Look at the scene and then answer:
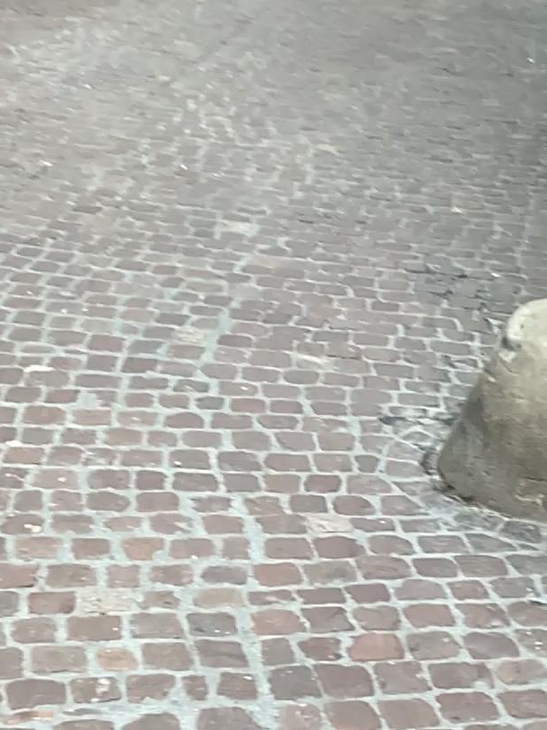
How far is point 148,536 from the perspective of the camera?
2.93 meters

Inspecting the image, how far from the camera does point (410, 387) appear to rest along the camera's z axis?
3.77 metres

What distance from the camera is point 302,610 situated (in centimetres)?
270

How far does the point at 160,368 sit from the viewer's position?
378 centimetres

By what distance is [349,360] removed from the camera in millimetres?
3912

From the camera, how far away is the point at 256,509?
3.07 metres

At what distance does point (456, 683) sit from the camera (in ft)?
8.22

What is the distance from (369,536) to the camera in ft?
9.78
